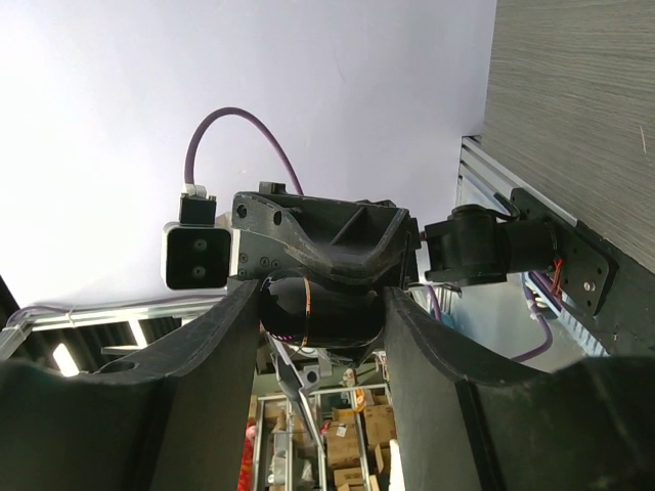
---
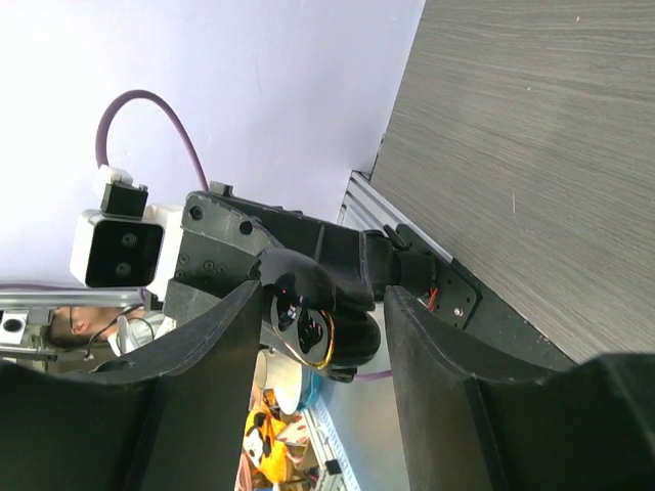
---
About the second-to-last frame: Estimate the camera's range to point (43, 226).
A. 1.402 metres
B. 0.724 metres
B
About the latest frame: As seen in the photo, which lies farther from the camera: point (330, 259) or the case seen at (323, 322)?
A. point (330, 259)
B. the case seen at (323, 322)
A
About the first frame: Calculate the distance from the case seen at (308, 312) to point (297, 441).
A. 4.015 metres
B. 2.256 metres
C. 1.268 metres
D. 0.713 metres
A
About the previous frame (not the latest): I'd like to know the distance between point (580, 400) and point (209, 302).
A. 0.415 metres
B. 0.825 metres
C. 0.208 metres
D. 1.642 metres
B
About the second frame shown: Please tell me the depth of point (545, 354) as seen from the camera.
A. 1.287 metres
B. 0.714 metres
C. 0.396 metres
C
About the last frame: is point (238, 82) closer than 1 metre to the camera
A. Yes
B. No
A
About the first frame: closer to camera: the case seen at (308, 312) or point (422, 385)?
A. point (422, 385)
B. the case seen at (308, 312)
A
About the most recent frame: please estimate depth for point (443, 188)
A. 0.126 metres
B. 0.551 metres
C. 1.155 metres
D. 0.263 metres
B
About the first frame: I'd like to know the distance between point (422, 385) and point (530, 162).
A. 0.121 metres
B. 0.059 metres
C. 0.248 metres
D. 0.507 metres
D
